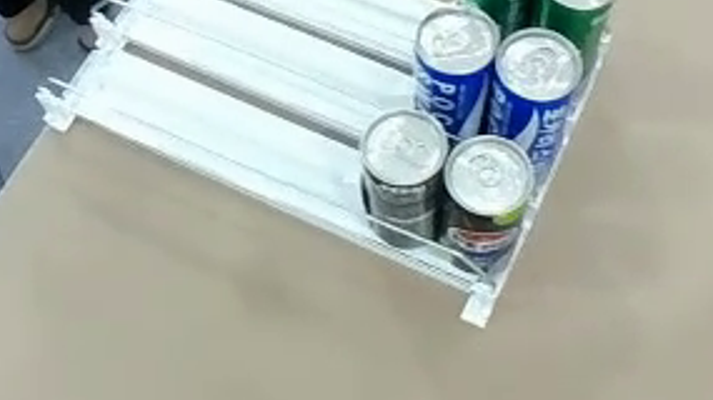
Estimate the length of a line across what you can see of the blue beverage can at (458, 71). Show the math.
Real size ~ 4.4 cm
Opposite edges: (416, 64), (488, 77)
Size in the image = sqrt((488 - 416)**2 + (77 - 64)**2) = 73 px
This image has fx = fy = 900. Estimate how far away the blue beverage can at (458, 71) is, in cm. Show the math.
Distance from the camera = focal length * real size / size in the image = 900 * 4.4 / 73 = 54.2 cm
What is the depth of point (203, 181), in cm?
66.9
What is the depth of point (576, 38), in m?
0.583
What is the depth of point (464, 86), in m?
0.545
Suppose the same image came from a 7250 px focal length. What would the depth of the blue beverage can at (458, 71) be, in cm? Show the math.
Distance from the camera = focal length * real size / size in the image = 7250 * 4.4 / 73 = 437.0 cm
